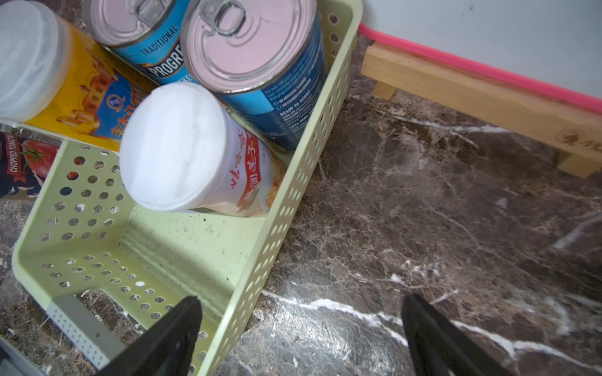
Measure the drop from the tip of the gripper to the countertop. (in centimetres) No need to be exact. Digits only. 11
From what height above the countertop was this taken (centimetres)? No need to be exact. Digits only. 21
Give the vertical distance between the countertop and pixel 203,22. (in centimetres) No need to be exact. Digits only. 11
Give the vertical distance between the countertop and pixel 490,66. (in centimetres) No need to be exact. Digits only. 6
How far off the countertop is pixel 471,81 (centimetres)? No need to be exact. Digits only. 6
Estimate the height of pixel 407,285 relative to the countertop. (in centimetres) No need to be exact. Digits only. 0
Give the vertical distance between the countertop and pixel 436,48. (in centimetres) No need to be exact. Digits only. 6
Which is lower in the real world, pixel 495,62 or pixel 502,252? pixel 502,252
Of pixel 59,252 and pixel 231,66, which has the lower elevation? pixel 59,252
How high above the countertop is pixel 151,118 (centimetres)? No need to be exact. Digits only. 13
